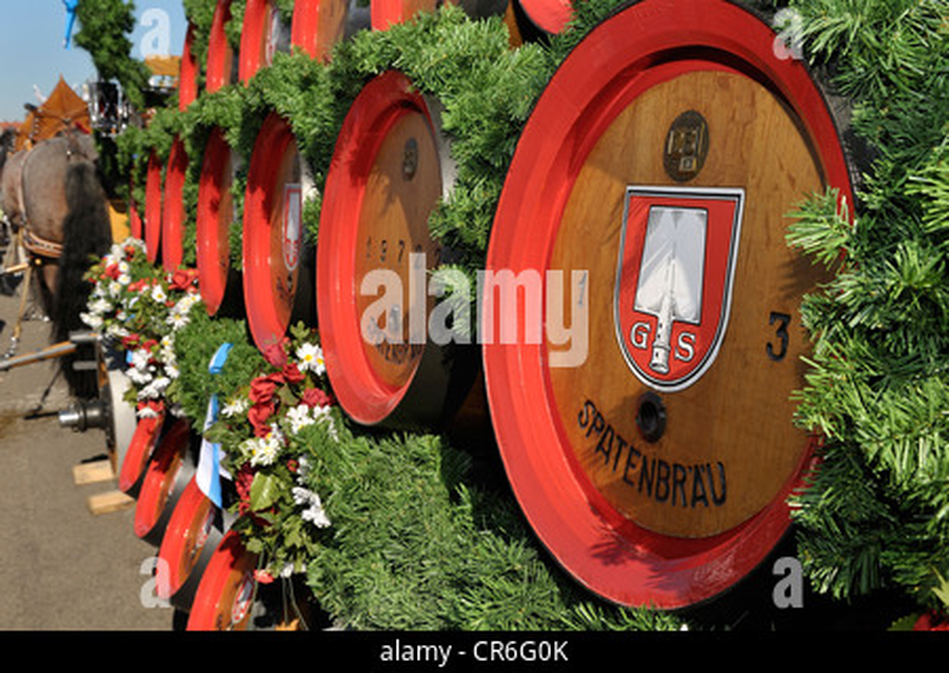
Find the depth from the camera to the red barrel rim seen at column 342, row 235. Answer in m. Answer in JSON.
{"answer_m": 2.45}
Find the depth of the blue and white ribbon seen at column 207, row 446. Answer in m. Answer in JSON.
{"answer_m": 2.86}
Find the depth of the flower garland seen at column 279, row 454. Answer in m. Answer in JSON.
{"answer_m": 2.50}
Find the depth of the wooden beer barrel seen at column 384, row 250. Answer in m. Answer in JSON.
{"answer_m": 2.35}
